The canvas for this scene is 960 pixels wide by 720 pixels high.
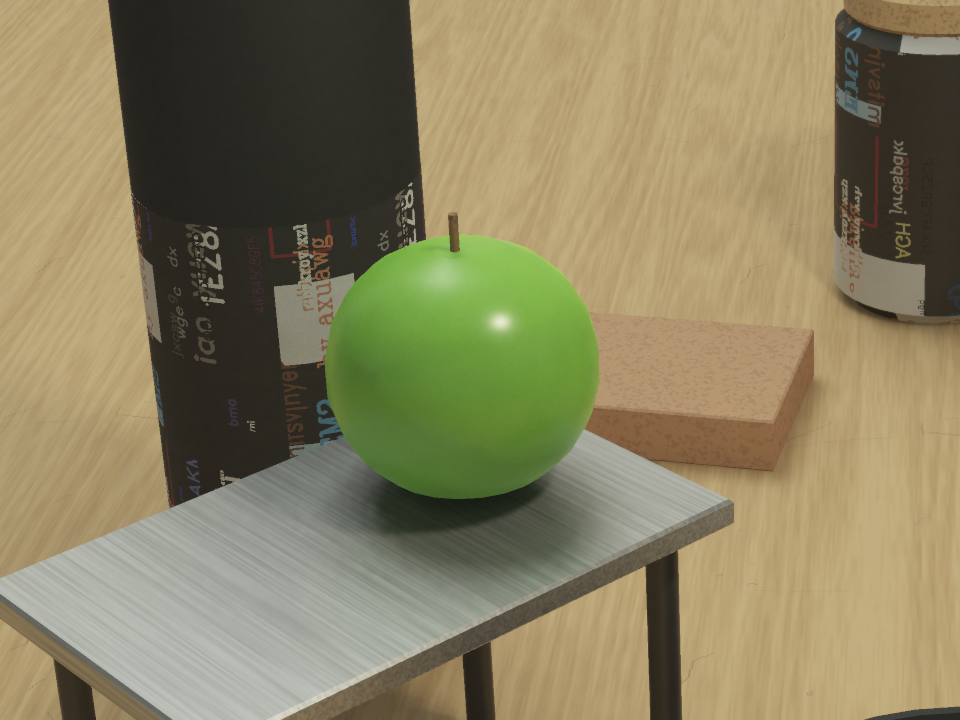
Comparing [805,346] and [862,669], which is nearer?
[862,669]

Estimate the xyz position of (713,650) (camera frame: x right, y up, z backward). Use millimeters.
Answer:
(74, -92, -819)

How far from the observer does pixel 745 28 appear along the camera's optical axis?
4.477 feet

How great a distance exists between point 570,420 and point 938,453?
301 millimetres

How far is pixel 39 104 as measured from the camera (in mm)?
1317

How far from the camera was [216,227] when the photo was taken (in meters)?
0.750

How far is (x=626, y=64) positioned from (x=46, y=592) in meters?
0.726

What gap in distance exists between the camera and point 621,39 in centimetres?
136.0

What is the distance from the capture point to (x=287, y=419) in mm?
774

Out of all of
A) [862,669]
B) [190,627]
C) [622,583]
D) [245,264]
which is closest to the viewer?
[190,627]

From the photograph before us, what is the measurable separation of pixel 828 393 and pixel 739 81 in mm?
350

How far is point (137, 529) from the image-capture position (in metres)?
0.681

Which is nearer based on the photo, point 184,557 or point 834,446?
point 184,557

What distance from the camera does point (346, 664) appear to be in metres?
0.616

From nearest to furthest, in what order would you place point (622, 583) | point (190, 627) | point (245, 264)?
point (190, 627)
point (245, 264)
point (622, 583)

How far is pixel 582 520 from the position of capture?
2.205ft

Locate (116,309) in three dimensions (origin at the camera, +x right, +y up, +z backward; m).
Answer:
(-0.152, 0.021, -1.082)

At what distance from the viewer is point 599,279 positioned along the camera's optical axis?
108.3 centimetres

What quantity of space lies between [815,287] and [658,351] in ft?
0.395

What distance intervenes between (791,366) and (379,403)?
12.99 inches

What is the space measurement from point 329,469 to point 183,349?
92 millimetres

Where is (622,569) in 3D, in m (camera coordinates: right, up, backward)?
(0.036, -0.053, -0.658)

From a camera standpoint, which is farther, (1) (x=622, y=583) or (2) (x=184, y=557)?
(1) (x=622, y=583)
